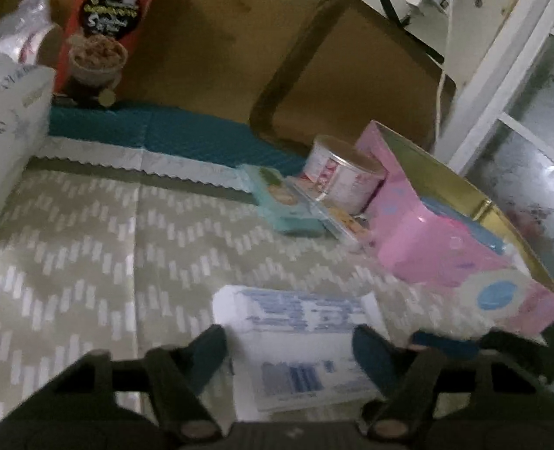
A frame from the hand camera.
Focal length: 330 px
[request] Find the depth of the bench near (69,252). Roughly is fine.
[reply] 0.15 m
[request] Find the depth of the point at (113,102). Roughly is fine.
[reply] 0.32 m
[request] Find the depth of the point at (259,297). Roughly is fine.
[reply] 0.16 m
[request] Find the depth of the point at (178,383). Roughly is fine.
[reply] 0.07 m
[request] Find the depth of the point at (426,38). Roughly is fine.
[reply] 0.50 m
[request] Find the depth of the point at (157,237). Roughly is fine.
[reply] 0.19 m
